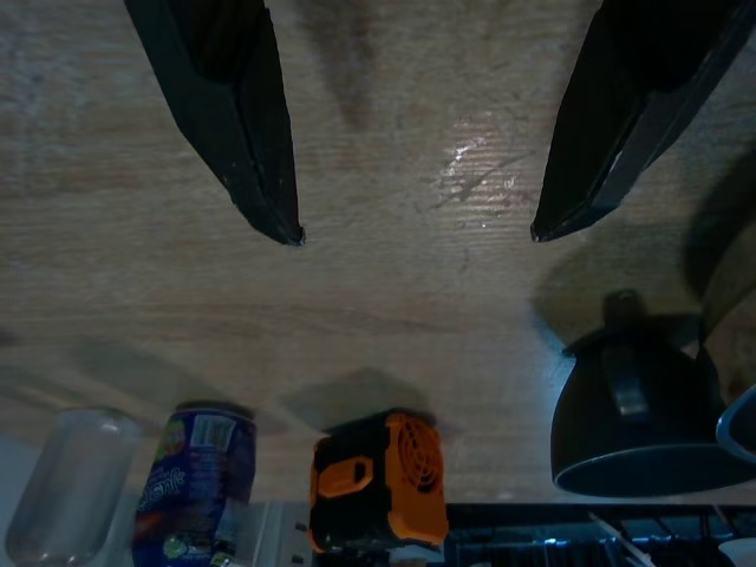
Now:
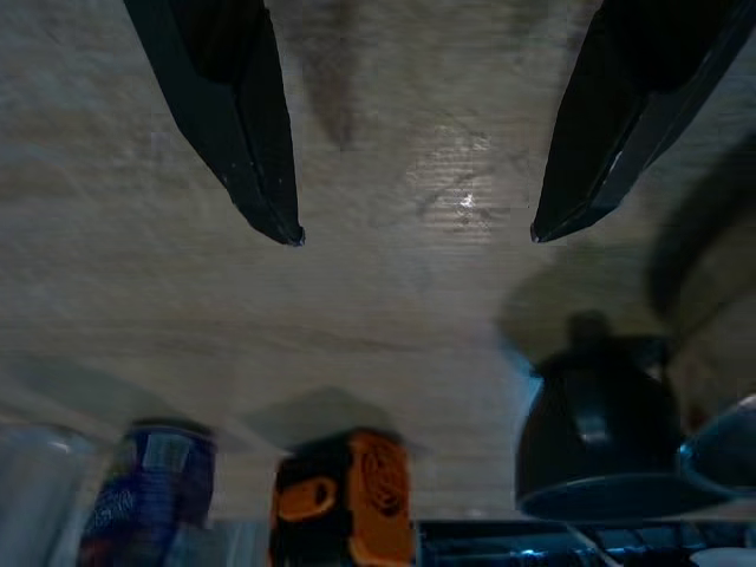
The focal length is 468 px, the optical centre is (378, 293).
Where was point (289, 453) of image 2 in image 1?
[327, 434]
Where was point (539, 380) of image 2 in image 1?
[573, 360]
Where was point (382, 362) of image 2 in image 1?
[420, 343]
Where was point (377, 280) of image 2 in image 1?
[419, 262]
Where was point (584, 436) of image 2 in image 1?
[622, 409]
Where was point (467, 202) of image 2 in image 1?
[510, 185]
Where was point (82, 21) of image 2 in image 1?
hidden
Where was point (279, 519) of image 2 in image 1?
[319, 496]
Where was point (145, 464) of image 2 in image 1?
[193, 444]
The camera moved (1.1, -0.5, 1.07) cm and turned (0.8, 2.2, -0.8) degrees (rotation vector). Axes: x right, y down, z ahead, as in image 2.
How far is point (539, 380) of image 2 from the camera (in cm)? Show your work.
Same point in image 1: (573, 360)
Lens distortion: small
Corrected for the turn = (573, 360) rotated by (-0.8, -2.2, 0.8) degrees = (552, 368)
Shift in x = 552 - 539 = 13 px
Pixels from centre = 552 - 378 = 174 px
Depth = (focal length * move right - pixels from centre * move ahead) / shift = (468 * 1.1 - 174 * 1.07) / 13 = (514.8 - 186.18) / 13 = 328.62 / 13 = 25.3 cm
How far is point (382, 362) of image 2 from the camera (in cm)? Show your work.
Same point in image 1: (420, 343)
Lens distortion: small
Corrected for the turn = (420, 343) rotated by (-0.8, -2.2, 0.8) degrees = (401, 350)
Shift in x = 401 - 382 = 19 px
Pixels from centre = 401 - 378 = 23 px
Depth = (focal length * move right - pixels from centre * move ahead) / shift = (468 * 1.1 - 23 * 1.07) / 19 = (514.8 - 24.61) / 19 = 490.19 / 19 = 25.8 cm
